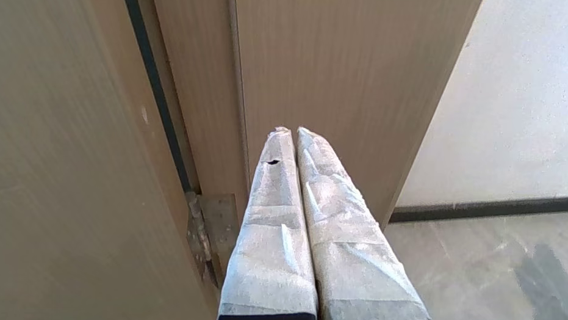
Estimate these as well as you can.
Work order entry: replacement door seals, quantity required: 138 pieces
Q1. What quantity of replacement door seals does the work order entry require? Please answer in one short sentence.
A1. The work order entry requires 138 pieces.

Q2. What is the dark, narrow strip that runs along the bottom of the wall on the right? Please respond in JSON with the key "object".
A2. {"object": "baseboard"}

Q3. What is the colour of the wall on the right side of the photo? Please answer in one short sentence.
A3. The wall is white.

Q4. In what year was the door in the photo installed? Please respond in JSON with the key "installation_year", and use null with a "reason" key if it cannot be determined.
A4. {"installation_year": null, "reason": "The photo does not show when the door was installed."}

Q5. Report the depth value at the metal hinge at pixel (212,229). (Unit: mm) Tell me briefly.
A5. 552 mm or so.

